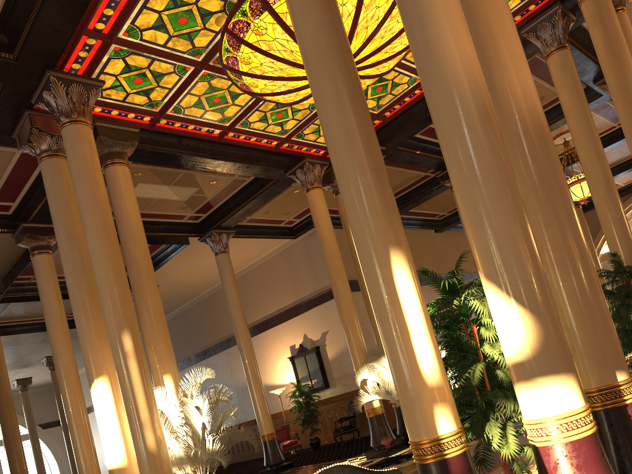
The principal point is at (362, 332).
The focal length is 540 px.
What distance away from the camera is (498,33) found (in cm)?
367

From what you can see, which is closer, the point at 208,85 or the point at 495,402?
the point at 495,402

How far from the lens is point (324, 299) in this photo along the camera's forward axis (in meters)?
15.6

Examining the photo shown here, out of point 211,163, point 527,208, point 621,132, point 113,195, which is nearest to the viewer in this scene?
point 527,208

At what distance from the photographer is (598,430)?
347 centimetres

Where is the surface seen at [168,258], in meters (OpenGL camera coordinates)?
(-4.95, 1.91, -13.90)

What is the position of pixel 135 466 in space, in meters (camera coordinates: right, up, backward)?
(-2.74, -1.66, -6.67)

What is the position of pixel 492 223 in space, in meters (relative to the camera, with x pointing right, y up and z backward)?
(0.72, 0.60, -2.92)

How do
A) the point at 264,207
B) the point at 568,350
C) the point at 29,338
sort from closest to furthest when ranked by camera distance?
the point at 568,350, the point at 264,207, the point at 29,338

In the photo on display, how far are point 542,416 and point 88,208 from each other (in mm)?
5736

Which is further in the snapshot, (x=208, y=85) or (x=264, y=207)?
(x=264, y=207)

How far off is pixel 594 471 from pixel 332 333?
1298cm

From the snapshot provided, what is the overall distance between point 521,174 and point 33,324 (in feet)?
57.2

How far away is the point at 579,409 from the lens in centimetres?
281

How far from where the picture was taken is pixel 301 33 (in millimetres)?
3705

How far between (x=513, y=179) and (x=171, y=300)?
18272 mm

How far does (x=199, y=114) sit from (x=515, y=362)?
7.42 meters

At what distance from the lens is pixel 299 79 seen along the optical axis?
7.35 metres

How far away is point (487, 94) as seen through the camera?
9.99 feet

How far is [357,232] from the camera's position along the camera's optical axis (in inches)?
140

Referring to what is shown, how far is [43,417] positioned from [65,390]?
77.1ft

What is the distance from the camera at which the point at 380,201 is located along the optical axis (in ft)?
11.5

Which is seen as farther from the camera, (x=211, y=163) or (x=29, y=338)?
(x=29, y=338)
